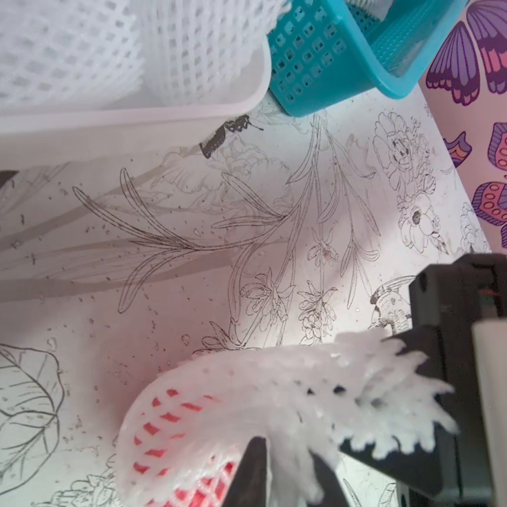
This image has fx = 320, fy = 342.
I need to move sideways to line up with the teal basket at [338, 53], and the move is 1.4 inches right.
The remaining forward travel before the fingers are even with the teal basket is 7.5 inches.
